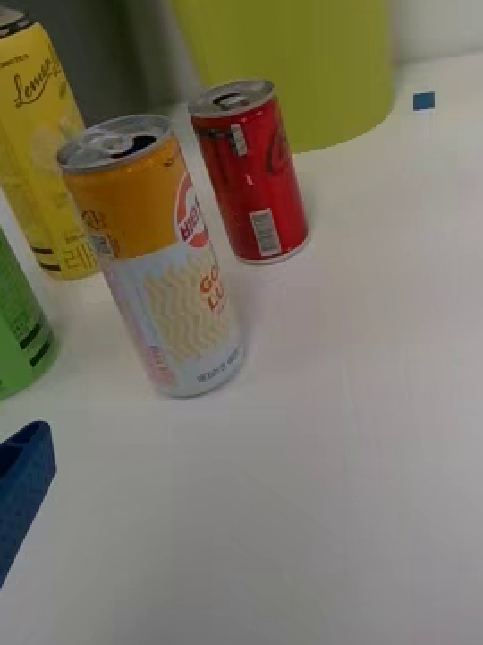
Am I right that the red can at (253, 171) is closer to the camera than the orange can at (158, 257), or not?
No.
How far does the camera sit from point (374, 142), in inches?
Point (374, 142) appears at a camera distance of 21.4 inches.
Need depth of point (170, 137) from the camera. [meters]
The camera sees point (170, 137) at a depth of 0.298 meters.
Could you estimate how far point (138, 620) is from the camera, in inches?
Looking through the camera, point (138, 620) is about 11.0 inches away.
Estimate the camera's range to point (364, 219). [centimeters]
Measured from the camera, point (364, 219) is 45.6 centimeters away.
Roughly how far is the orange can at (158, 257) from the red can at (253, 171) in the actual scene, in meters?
The 3D distance between the orange can at (158, 257) and the red can at (253, 171) comes to 0.114 meters.
